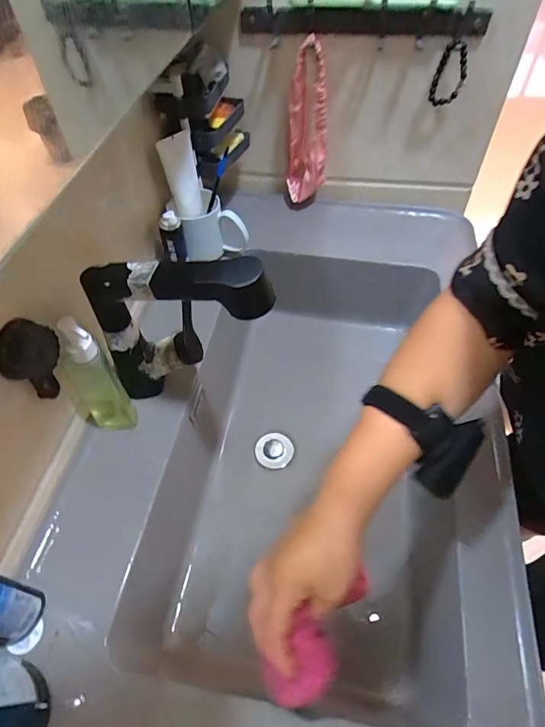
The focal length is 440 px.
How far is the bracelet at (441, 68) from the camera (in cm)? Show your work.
Opposite edges: (463, 40), (435, 107)
Actual size ≈ 10.1 cm
Apparent size = sqrt((463 - 435)^2 + (107 - 40)^2) = 73 px
Distance from the camera = focal length * actual size / apparent size = 440 * 10.1 / 73 = 60.9 cm
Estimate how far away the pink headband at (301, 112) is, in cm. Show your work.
Opposite edges: (310, 33), (305, 202)
Actual size ≈ 26.5 cm
Apparent size = sqrt((310 - 305)^2 + (202 - 33)^2) = 169 px
Distance from the camera = focal length * actual size / apparent size = 440 * 26.5 / 169 = 69.0 cm
